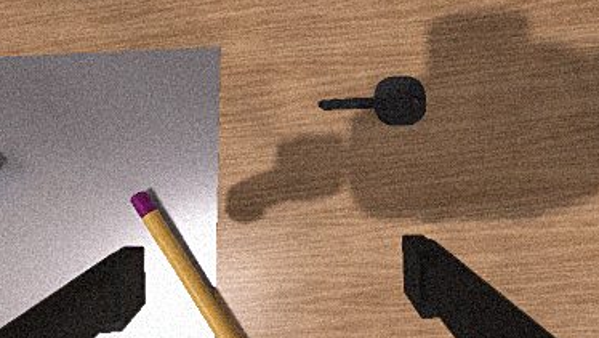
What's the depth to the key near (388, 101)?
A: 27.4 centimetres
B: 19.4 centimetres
B
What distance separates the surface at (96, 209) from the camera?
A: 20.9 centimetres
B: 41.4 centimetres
A
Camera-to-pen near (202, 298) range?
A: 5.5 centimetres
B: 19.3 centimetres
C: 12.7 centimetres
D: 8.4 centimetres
B
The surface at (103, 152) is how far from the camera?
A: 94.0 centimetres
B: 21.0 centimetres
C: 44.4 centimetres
B
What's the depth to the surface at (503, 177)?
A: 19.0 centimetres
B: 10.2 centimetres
A
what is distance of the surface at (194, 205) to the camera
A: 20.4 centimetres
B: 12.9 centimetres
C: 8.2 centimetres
A
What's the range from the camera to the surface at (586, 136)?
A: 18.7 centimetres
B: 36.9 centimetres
A
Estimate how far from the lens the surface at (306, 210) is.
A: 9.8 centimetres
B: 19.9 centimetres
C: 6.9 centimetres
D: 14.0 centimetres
B
